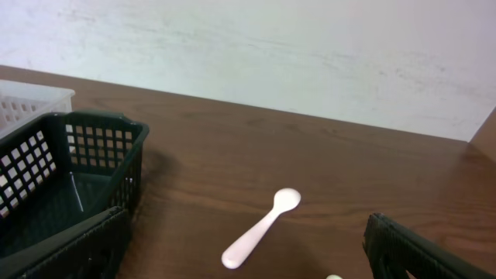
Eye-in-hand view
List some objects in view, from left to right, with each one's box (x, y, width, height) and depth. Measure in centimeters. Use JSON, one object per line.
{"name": "white plastic basket", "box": [0, 80, 75, 59], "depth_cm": 34.1}
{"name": "dark green plastic basket", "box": [0, 112, 149, 147], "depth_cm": 31.9}
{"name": "white spoon", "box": [222, 188, 79, 81], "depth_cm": 35.4}

